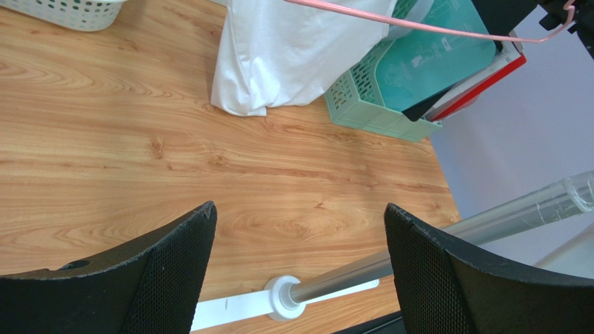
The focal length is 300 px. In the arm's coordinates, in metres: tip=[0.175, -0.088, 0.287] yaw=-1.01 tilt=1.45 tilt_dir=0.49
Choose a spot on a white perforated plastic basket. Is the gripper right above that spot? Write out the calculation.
White perforated plastic basket: at (83, 15)
Going straight down, the gripper lands at: (165, 290)
Error right in the picture ≈ -0.190 m
Error up in the picture ≈ 0.310 m
Picture right, in the arm's axes = (cos(yaw), sin(yaw)) = (cos(-1.01), sin(-1.01)) = (0.532, -0.847)
Picture up, in the arm's axes = (-sin(yaw), cos(yaw)) = (0.847, 0.532)
Move = error right · picture right + error up · picture up = -0.190 · (0.532, -0.847) + 0.310 · (0.847, 0.532) = (0.161, 0.326) m
Target = tip + move = (0.175, -0.088) + (0.161, 0.326) = (0.336, 0.238) m
Length of the move = √(0.161² + 0.326²) = 0.364 m
Lined up (within 0.02 m)? 0.364 ≥ 0.02, so no
